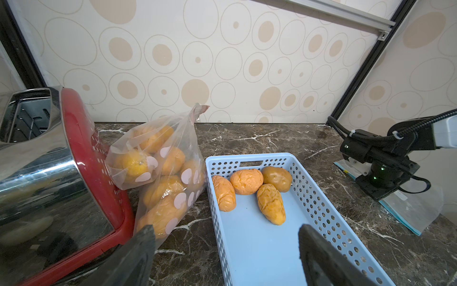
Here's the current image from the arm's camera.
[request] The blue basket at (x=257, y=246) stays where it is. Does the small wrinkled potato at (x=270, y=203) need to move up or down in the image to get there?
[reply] down
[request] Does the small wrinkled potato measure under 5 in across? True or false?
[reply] true
